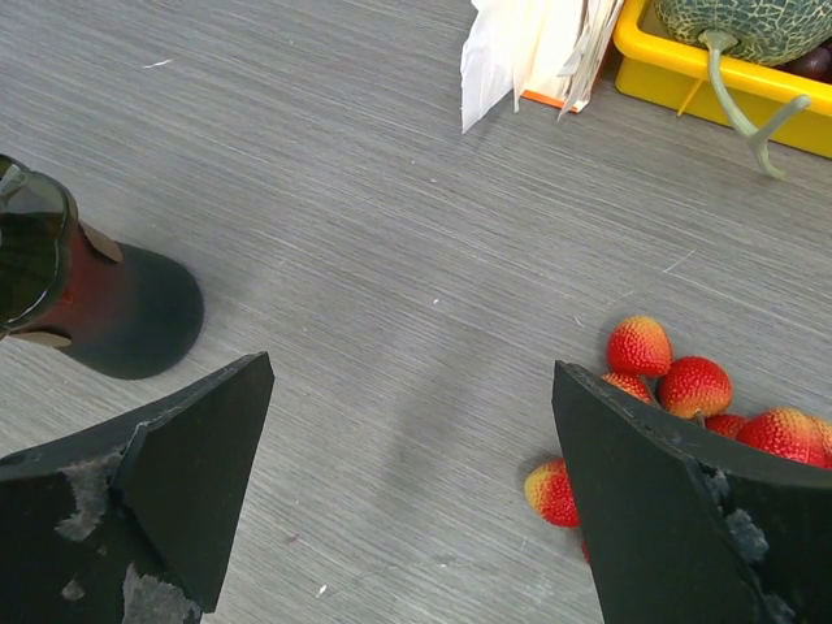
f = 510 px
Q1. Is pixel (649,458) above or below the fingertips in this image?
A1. In the image, pixel (649,458) is below the fingertips.

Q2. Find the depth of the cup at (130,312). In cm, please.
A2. The depth of the cup at (130,312) is 29.4 cm.

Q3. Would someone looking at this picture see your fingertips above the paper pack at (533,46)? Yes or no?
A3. No.

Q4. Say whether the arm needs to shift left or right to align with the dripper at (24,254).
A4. Compared with the jaws, the dripper at (24,254) is off to the left.

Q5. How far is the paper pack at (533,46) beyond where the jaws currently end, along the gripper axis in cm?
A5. For the fingertips to be even with the paper pack at (533,46), the arm must advance 27.5 cm.

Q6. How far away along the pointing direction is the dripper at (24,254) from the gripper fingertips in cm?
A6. For the fingertips to be even with the dripper at (24,254), the arm must advance 7.7 cm.

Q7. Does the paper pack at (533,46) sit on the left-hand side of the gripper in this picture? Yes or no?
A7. no

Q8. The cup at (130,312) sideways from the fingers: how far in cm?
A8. Laterally, the cup at (130,312) lies away from the gripper tips by 16.5 cm to the left.

